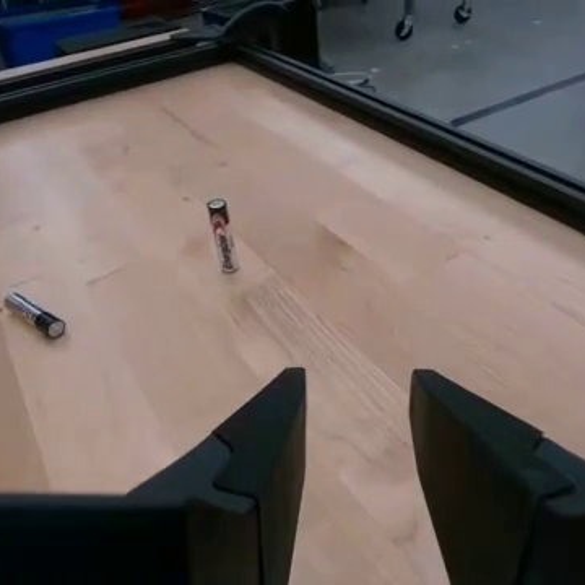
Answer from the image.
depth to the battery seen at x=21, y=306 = 27.6 cm
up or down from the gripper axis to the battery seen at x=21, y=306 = down
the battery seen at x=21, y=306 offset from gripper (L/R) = left by 16.4 cm
